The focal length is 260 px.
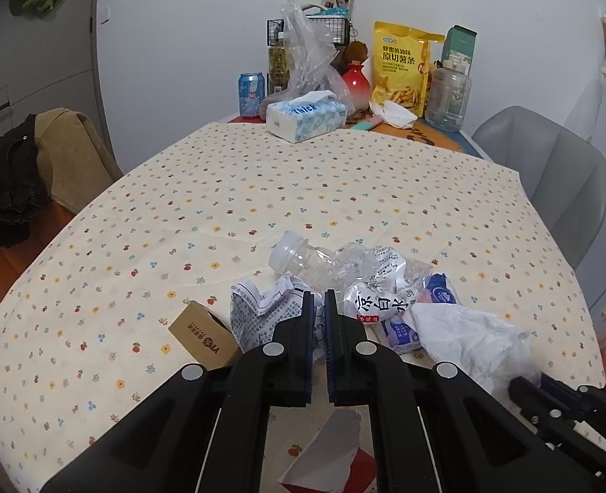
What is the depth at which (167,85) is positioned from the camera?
965mm

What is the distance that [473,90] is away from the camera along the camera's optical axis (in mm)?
674

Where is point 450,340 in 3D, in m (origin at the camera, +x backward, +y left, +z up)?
(-0.134, -0.089, -0.059)

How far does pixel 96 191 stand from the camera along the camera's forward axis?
0.39 m

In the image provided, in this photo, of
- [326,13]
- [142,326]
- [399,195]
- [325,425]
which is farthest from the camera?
[326,13]

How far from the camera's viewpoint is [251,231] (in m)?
0.26

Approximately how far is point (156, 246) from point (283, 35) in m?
0.61

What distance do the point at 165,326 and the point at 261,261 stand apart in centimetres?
10.0

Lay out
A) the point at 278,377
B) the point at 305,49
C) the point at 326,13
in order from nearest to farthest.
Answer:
1. the point at 278,377
2. the point at 305,49
3. the point at 326,13

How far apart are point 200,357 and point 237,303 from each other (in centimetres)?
4.0

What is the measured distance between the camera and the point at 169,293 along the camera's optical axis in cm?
19.7

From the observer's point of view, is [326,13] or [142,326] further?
[326,13]

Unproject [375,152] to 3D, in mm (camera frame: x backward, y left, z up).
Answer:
(-421, -125, 161)

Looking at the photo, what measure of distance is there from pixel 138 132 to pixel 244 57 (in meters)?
0.82

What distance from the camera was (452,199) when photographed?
31.6 centimetres

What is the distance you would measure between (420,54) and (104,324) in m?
0.86

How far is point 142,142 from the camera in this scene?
4.020 feet

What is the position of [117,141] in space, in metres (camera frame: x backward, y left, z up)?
(-1.276, 1.215, 0.655)

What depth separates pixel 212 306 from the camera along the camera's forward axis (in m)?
0.19

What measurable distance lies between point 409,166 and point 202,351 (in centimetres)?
38.9

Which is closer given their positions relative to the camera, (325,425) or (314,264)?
(325,425)

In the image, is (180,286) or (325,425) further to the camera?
(180,286)

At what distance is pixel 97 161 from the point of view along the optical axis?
40.1 cm
